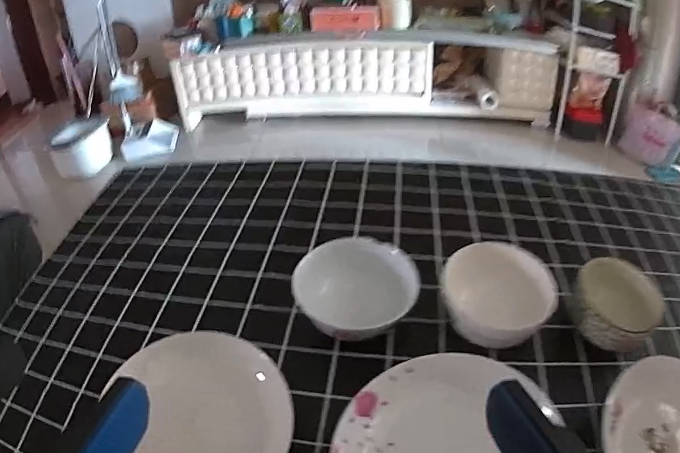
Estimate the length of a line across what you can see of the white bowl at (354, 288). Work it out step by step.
Real span ≈ 10.6 cm
Edge pixels: (322, 245), (391, 326)
Apparent span = √((391 - 322)² + (326 - 245)²) = 106 px
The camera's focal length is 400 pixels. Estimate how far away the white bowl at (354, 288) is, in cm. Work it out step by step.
Distance from the camera = focal length × real span / apparent span = 400 × 10.6 / 106 = 40.0 cm
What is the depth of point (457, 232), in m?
0.489
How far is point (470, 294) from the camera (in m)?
0.383
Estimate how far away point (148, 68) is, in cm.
177.8
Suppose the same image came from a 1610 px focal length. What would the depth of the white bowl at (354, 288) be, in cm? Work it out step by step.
Distance from the camera = focal length × real span / apparent span = 1610 × 10.6 / 106 = 161.0 cm
